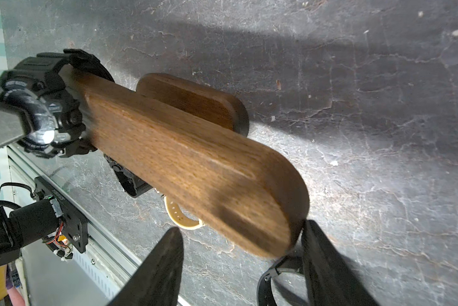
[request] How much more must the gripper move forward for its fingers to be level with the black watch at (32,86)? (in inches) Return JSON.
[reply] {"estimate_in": 2.6}
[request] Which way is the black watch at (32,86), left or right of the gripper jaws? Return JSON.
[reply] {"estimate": "left"}
